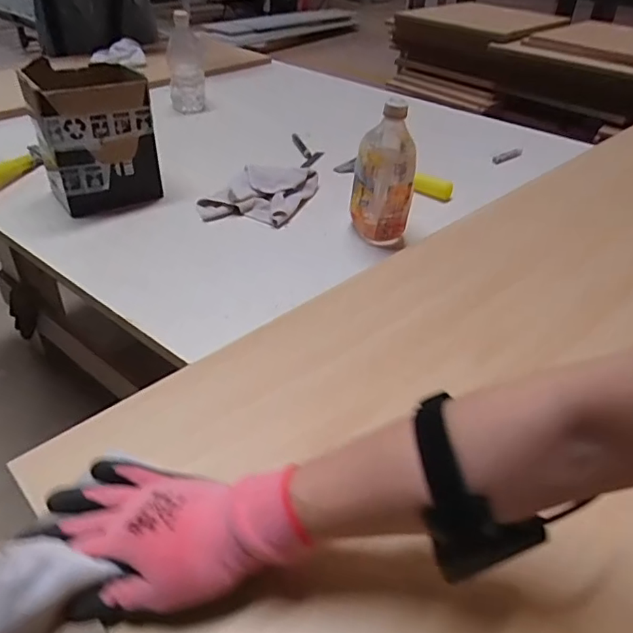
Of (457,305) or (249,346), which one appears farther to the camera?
(457,305)

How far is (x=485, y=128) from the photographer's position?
4.228ft

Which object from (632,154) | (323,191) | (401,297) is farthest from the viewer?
(632,154)

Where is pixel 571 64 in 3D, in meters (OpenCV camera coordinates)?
(0.954, -0.941, 1.916)

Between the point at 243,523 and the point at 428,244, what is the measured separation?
0.509 meters

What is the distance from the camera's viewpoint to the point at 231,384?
0.511 m

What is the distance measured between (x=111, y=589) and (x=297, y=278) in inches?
19.91

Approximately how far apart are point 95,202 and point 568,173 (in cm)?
82.0

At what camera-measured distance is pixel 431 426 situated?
333mm

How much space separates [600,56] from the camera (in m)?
1.921

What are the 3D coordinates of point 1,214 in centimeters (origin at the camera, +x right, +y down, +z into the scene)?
(-47.3, -15.3, 80.2)

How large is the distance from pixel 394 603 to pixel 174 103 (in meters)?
1.179

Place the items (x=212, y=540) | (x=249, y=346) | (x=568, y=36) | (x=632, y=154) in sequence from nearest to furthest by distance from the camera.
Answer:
(x=212, y=540), (x=249, y=346), (x=632, y=154), (x=568, y=36)

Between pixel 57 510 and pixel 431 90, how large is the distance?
7.194 ft

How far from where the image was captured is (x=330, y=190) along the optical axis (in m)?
0.889

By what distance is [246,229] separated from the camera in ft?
2.570

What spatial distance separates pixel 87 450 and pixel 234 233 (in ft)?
1.380

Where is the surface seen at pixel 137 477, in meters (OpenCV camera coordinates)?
(-0.130, 0.117, 0.395)

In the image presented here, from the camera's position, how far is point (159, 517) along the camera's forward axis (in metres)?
0.344

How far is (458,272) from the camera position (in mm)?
701

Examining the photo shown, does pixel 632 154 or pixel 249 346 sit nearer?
pixel 249 346

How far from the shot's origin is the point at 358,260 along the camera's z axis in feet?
2.530

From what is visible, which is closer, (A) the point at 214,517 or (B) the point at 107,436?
(A) the point at 214,517
